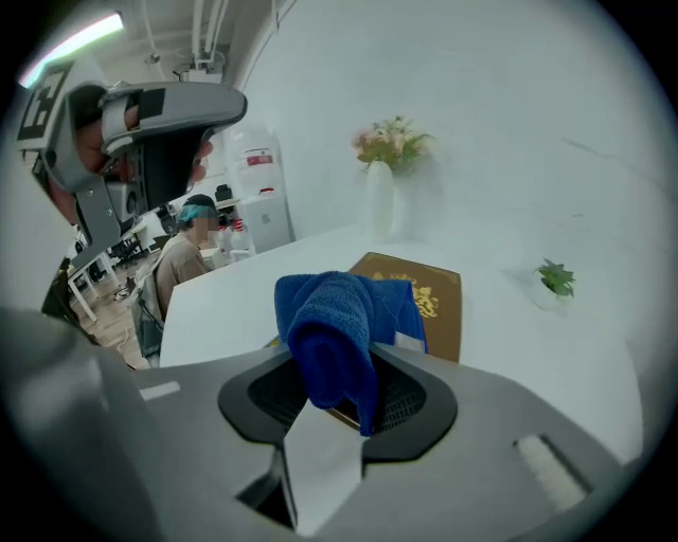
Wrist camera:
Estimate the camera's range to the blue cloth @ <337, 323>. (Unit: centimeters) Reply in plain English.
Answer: Its depth is about 7.9 cm.
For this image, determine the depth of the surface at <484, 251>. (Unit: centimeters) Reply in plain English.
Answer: 30.7 cm.
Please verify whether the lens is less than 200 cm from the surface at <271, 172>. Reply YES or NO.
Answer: YES
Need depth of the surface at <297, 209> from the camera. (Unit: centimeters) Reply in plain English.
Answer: It's 97.4 cm away.
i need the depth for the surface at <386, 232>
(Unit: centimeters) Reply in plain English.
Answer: I'd say 41.3 cm.
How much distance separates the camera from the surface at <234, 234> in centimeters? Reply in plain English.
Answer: Around 172.8 cm.
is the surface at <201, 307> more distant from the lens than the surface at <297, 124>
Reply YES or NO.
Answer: NO
